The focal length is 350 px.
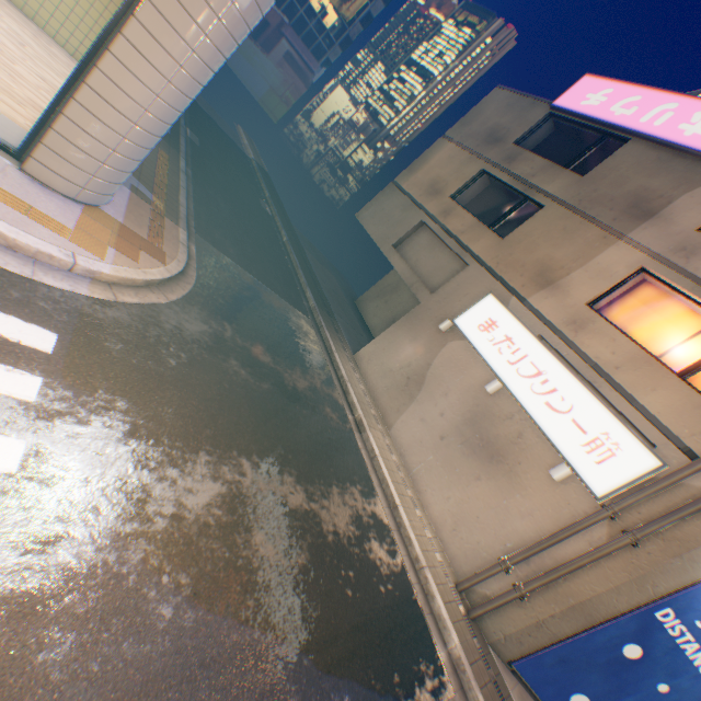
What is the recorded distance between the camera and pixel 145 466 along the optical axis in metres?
4.15

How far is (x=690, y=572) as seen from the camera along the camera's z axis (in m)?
6.71

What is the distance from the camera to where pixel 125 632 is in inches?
120

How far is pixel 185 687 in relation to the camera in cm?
314

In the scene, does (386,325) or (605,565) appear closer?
(605,565)

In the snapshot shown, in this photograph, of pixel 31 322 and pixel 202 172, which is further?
pixel 202 172

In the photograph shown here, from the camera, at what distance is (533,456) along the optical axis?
8781 millimetres

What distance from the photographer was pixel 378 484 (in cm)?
883

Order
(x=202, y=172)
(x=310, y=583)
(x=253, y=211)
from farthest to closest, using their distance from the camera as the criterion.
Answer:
(x=253, y=211), (x=202, y=172), (x=310, y=583)

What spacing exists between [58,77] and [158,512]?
10598mm

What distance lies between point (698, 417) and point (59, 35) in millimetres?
18128

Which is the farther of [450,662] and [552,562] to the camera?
[552,562]

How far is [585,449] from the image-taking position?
8.04 meters

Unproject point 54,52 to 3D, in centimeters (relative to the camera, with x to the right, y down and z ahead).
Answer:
(-768, -774, 909)

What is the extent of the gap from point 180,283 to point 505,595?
9655mm

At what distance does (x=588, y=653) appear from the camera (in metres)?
7.30

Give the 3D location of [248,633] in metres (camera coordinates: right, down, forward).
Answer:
(-1.13, 3.14, 3.88)

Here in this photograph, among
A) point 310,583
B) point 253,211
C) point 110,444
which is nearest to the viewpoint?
point 110,444

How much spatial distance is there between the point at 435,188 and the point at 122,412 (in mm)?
14965

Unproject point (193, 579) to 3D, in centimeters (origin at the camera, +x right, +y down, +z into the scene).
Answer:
(-169, 247, 377)

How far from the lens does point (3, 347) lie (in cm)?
371

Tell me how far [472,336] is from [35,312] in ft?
33.2

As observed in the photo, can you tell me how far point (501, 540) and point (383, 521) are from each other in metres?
2.99
